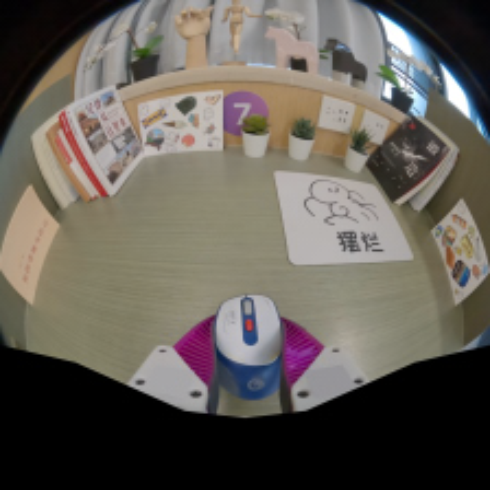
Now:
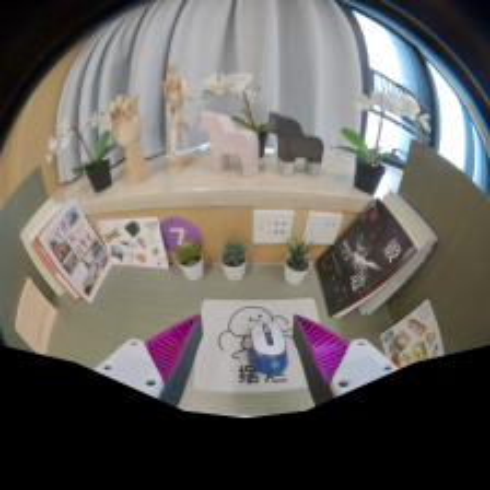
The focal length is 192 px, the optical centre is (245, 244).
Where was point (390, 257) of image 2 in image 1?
[433, 151]
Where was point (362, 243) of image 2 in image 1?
[407, 143]
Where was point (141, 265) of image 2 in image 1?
[184, 150]
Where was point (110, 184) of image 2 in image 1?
[156, 76]
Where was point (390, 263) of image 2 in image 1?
[434, 156]
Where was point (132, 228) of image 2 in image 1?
[185, 104]
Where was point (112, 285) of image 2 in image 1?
[146, 172]
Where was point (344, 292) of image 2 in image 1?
[401, 179]
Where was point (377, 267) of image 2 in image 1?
[425, 159]
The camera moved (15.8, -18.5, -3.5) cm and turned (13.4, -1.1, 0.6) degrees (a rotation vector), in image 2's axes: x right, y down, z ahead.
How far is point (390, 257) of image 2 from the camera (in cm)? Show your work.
Same point in image 1: (433, 151)
Lens distortion: too large to triangulate
Depth by eye ~ 28.3 cm
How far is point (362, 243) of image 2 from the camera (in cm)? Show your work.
Same point in image 1: (407, 143)
Lens distortion: too large to triangulate
Depth by eye ~ 36.4 cm
